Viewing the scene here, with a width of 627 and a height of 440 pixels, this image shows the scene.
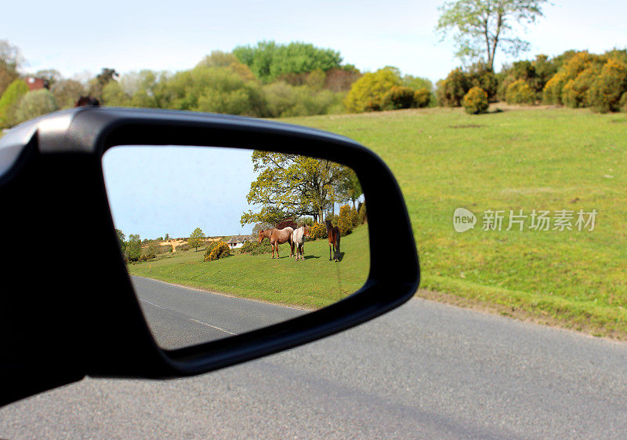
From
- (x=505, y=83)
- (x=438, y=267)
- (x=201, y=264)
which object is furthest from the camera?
(x=505, y=83)

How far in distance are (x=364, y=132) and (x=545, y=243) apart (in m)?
15.7

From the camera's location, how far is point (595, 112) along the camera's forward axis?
24.1 metres

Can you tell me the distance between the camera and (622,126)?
20.8 m

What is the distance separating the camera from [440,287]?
758 centimetres

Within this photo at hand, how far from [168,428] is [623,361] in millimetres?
4217

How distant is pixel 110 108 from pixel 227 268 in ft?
1.53

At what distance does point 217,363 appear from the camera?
1025mm

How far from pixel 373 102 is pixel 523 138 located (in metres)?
16.1

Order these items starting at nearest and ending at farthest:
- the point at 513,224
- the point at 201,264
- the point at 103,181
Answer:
the point at 103,181 < the point at 201,264 < the point at 513,224

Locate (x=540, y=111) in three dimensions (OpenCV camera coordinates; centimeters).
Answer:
(1121, -534, 2616)

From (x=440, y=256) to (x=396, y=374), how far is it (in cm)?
519

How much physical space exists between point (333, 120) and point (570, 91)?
40.3 feet

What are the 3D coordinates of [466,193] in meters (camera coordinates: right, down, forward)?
(4.37, -0.76, 15.09)

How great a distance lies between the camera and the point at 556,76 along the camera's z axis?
2723 centimetres

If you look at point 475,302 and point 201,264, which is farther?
point 475,302

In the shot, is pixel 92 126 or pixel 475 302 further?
pixel 475 302

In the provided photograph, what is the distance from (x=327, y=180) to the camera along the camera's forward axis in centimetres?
146

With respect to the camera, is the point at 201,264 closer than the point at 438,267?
Yes

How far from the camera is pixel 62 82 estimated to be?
803 inches

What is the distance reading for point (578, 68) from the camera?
26125 mm

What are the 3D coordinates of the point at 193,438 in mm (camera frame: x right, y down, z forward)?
(-752, 1370, 3328)

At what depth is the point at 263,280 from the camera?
1292 mm
